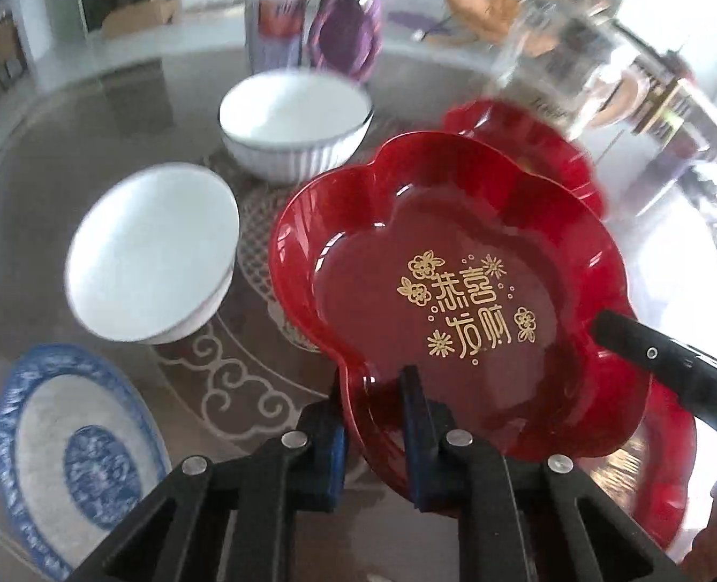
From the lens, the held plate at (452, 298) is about 16 cm away.
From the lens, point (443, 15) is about 185 cm away.
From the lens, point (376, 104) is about 33 cm away.
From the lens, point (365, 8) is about 24 cm away.
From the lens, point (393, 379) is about 14 cm away.
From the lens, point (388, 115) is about 32 cm away.
